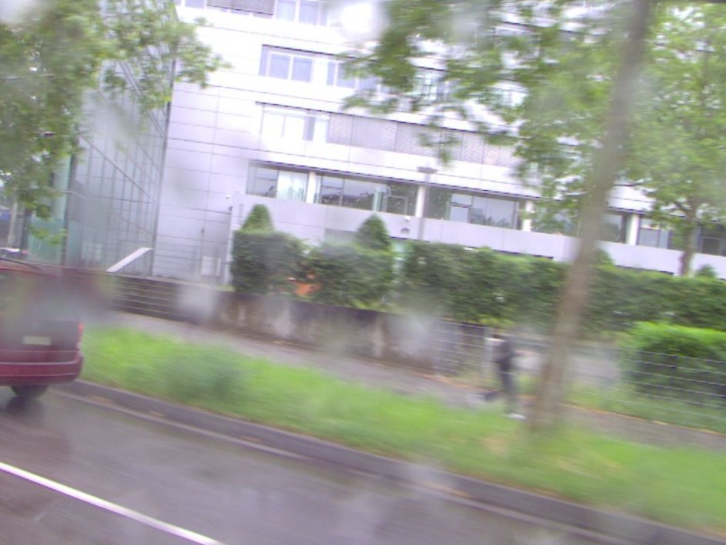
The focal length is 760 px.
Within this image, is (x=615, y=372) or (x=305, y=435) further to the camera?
(x=615, y=372)

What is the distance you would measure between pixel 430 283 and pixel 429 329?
4.13ft

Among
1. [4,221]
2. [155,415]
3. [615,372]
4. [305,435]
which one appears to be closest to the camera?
[305,435]

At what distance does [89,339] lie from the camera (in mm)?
7678

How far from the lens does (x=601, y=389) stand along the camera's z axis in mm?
18409

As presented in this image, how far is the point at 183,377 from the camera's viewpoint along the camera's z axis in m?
8.79

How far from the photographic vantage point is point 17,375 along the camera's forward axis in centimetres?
684

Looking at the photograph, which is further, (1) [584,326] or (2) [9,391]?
(1) [584,326]

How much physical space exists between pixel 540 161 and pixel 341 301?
390 inches

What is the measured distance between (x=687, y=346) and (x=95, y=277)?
18863mm

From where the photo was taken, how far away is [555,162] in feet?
37.5

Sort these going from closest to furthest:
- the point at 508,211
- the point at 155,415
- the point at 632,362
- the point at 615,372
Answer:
the point at 155,415 → the point at 632,362 → the point at 615,372 → the point at 508,211

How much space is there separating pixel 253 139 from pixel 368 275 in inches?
1231

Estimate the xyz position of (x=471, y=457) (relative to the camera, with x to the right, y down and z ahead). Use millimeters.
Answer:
(1063, 1780, 7653)

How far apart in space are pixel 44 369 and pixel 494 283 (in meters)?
14.4

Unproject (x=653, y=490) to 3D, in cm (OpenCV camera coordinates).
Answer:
(285, 208, 775)

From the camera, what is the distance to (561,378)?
883 cm

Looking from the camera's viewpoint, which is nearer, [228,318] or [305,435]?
[305,435]

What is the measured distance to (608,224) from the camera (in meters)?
8.88

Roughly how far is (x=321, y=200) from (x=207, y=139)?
8591 mm

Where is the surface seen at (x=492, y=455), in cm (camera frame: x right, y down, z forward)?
(137, 189, 819)

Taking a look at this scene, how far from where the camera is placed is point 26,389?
6967 millimetres

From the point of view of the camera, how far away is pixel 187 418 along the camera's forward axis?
8452mm
